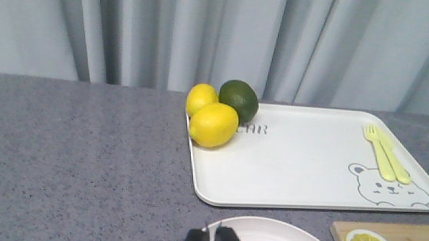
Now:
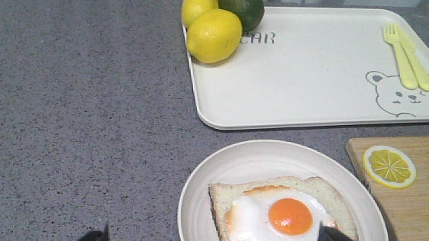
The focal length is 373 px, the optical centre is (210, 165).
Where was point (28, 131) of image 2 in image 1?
[36, 197]
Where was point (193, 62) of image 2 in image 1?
[193, 145]
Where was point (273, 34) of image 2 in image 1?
[266, 126]
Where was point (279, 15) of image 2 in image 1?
[271, 111]
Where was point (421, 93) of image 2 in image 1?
[399, 185]
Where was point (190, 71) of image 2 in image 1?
[190, 152]
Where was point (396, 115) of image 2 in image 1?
[376, 203]
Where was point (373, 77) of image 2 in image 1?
[355, 168]
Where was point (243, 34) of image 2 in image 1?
[239, 125]
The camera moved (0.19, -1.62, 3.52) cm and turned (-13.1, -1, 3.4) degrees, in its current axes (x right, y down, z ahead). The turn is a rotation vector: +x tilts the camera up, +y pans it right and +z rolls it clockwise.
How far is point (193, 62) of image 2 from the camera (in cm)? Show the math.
In image 1: (193, 145)
Lens distortion: small
Corrected for the turn = (193, 145) rotated by (13.1, 1, -3.4) degrees = (195, 58)
Parallax in y = 58 - 62 = -4 px, too small to triangulate
Depth ≈ 52.6 cm
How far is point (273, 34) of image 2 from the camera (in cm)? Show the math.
In image 1: (266, 126)
Lens distortion: small
Corrected for the turn = (266, 126) rotated by (13.1, 1, -3.4) degrees = (271, 32)
Parallax in x = 271 - 273 = -2 px, too small to triangulate
Depth ≈ 59.0 cm
